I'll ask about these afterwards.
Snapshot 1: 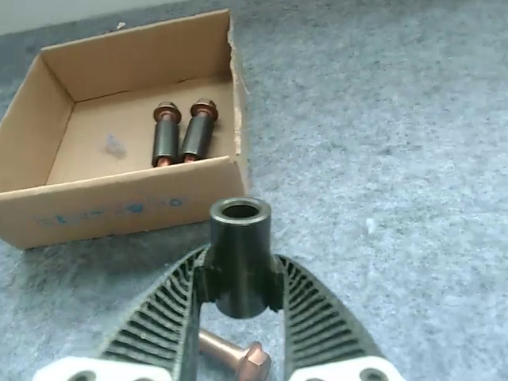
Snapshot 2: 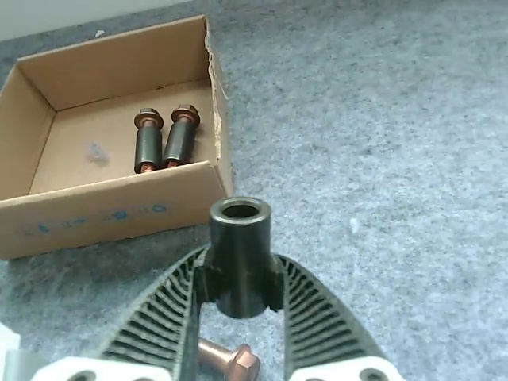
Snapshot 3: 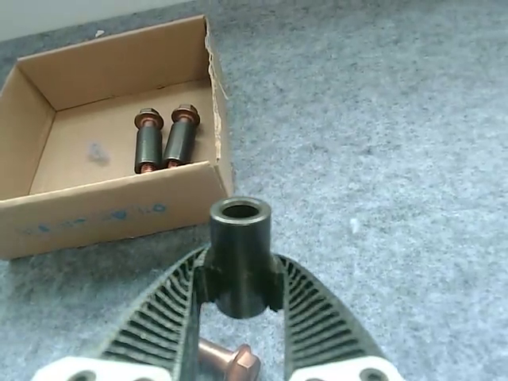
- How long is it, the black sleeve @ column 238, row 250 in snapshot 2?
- I make the black sleeve @ column 238, row 250 in snapshot 2 about 37 millimeters.
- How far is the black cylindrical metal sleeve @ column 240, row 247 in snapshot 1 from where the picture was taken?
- 100 millimeters or so.
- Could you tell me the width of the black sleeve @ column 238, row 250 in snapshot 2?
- Looks like 20 millimeters.
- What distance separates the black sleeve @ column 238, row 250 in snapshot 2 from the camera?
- 100 millimeters or so.
